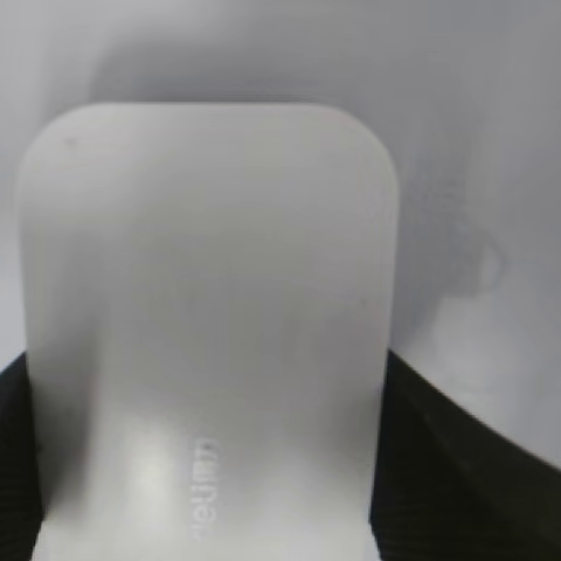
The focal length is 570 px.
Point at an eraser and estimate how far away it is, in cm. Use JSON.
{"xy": [207, 269], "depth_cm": 9.6}
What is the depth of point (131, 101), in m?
0.131
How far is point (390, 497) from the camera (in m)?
0.095
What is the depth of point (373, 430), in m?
0.100
